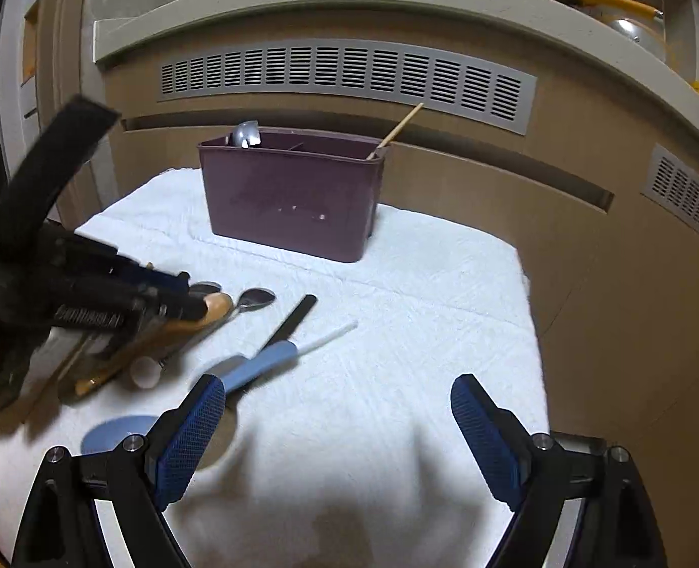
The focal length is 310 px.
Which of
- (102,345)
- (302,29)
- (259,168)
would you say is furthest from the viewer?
(302,29)

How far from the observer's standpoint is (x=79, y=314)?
9.6cm

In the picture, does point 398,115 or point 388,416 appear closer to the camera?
point 388,416

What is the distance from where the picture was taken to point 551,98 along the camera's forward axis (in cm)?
26.2

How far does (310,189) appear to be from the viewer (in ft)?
0.868

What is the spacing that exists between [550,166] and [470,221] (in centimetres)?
13.8

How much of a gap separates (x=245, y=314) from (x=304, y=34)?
358 mm

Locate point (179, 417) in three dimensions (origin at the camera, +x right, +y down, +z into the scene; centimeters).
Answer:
(-5.1, 4.0, 7.7)

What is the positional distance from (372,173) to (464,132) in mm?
170

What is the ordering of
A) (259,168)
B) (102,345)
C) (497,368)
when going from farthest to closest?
(259,168) > (497,368) > (102,345)

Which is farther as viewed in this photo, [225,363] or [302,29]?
[302,29]

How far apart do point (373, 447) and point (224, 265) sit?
213 millimetres

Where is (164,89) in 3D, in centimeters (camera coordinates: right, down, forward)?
(-32.1, -34.8, 39.6)

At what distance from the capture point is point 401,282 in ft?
0.945

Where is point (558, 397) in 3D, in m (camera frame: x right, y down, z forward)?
(0.441, 0.232, 0.511)

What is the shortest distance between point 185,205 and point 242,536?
39.8 centimetres

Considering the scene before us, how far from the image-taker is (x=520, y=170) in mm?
335

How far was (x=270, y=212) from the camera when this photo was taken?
290mm

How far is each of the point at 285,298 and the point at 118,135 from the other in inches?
23.87

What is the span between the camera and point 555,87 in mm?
252

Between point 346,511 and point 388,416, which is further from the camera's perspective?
point 388,416

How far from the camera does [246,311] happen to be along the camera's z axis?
0.240 m

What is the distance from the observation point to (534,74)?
0.833 feet
